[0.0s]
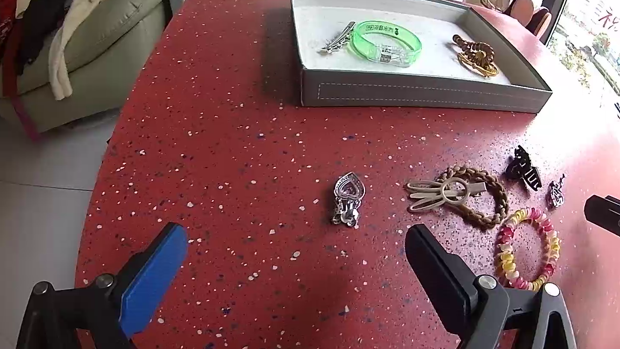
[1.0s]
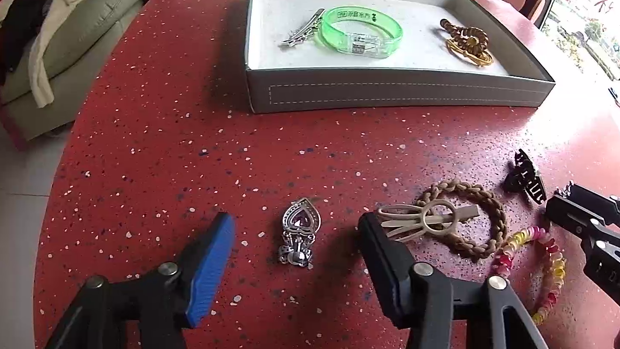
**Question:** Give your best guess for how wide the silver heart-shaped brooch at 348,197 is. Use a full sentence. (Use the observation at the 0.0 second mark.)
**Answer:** A grasp on the silver heart-shaped brooch at 348,197 requires a jaw opening of about 17 mm.

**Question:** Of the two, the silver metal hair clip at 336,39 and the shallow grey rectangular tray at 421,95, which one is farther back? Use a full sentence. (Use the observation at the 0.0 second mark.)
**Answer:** Measured from the camera, the farther of the silver metal hair clip at 336,39 and the shallow grey rectangular tray at 421,95 is the silver metal hair clip.

